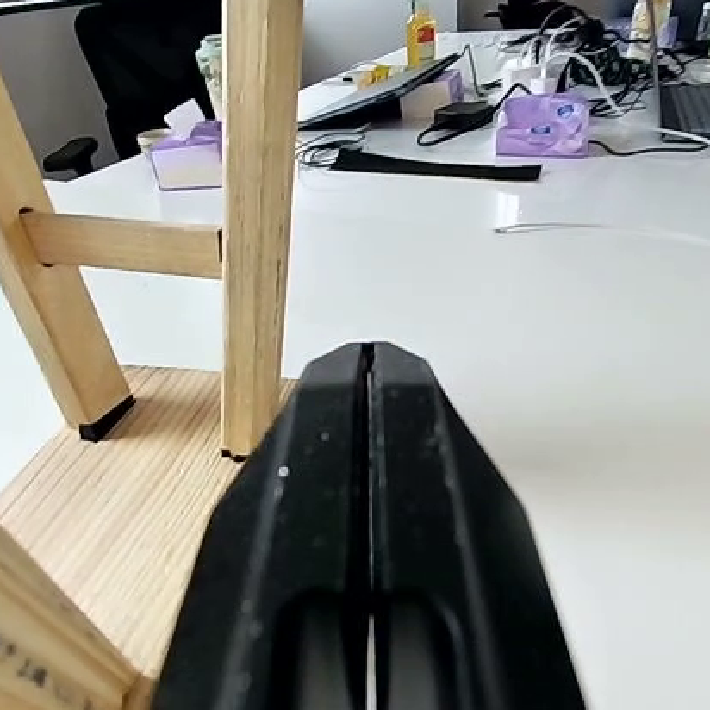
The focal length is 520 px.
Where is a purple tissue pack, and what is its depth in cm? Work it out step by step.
Location: (541, 124)
Edge pixels: (500, 124), (588, 124)
Span in pixels = 588 - 500 = 88 px
True span ≈ 11.5 cm
Depth = focal length · true span / span in pixels = 520 · 11.5 / 88 = 68.0 cm
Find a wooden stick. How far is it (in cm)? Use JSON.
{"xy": [262, 24], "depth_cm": 16.8}
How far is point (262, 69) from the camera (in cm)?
17.4
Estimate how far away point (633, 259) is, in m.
0.47
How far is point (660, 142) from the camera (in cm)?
73.0
